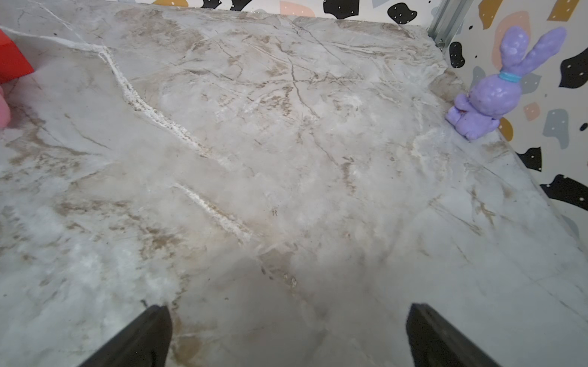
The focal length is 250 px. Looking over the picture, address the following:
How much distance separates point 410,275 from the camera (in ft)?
0.55

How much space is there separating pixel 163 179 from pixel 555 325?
0.27 m

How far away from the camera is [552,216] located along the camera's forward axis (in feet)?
0.68

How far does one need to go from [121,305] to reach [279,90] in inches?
8.19

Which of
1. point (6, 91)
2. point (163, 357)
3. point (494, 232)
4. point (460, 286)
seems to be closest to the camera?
point (163, 357)

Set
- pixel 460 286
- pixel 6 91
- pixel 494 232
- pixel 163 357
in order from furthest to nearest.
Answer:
pixel 6 91, pixel 494 232, pixel 460 286, pixel 163 357

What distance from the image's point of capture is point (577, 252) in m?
0.19

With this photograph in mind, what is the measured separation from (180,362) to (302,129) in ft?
0.58

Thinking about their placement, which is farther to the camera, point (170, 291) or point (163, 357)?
point (170, 291)

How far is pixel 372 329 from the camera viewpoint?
0.481ft

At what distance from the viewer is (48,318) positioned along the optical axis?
13.2cm

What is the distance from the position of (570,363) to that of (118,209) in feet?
0.94

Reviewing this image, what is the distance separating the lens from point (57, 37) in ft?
0.87

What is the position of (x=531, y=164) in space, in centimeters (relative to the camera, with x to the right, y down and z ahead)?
(27.3, -2.1, 29.3)

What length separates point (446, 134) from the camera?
246 mm

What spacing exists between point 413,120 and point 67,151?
0.30 metres

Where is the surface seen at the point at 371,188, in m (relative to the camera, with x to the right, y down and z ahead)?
(0.061, 0.003, 0.201)

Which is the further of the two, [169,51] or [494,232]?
[169,51]

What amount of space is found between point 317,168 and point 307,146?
0.077ft

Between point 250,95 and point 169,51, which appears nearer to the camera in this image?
point 250,95

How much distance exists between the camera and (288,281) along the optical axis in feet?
0.51

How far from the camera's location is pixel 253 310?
0.14m

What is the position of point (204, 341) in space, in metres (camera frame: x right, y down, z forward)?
(-0.047, 0.077, 0.135)
